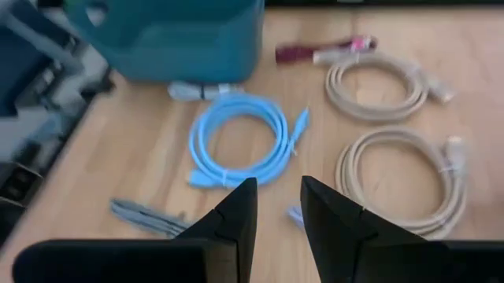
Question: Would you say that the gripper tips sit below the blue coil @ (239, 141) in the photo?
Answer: yes

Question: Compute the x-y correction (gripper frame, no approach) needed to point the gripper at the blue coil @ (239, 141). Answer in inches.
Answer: left 1.2in; down 2.6in

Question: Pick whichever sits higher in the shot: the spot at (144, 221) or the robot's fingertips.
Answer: the robot's fingertips

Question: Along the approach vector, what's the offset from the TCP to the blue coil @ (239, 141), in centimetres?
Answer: around 23.5cm

